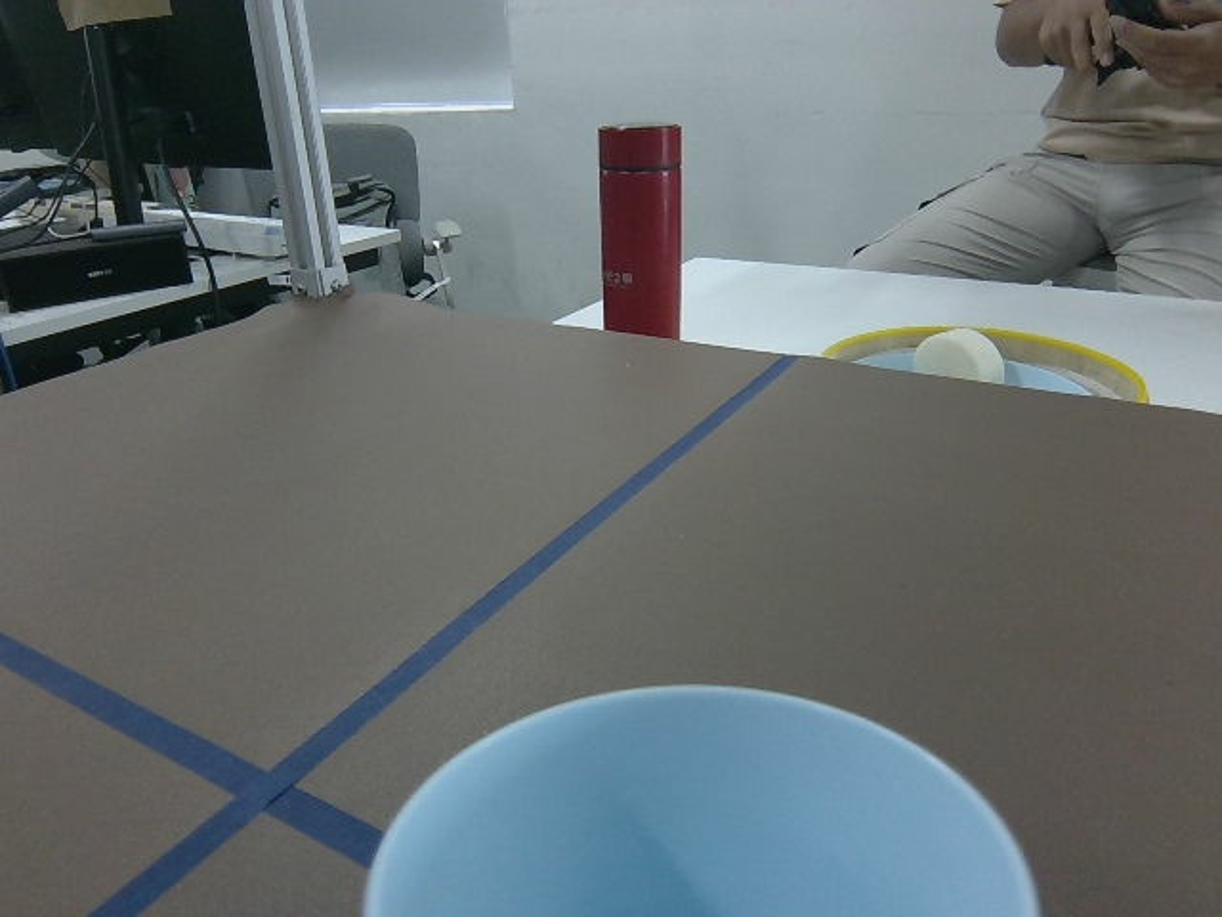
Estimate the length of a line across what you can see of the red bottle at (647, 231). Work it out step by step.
Actual span ≈ 6.0 cm
Edge pixels: (602, 231), (680, 231)
Span in pixels = 680 - 602 = 78 px
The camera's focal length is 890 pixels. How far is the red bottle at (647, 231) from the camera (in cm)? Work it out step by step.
Distance = focal length * actual span / span in pixels = 890 * 6.0 / 78 = 68.5 cm
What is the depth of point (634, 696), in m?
0.198
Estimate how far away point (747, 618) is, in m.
0.303
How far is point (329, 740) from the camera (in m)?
0.255
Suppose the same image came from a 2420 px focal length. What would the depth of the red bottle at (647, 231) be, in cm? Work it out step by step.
Distance = focal length * actual span / span in pixels = 2420 * 6.0 / 78 = 186.2 cm
